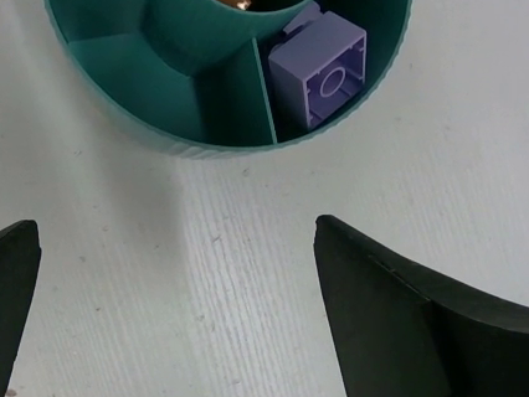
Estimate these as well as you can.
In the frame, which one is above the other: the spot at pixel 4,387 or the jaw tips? the jaw tips
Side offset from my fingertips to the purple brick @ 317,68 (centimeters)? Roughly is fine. right by 5 centimeters
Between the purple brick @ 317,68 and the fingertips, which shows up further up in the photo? the purple brick @ 317,68
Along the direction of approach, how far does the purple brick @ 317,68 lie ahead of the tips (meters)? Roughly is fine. roughly 0.06 meters
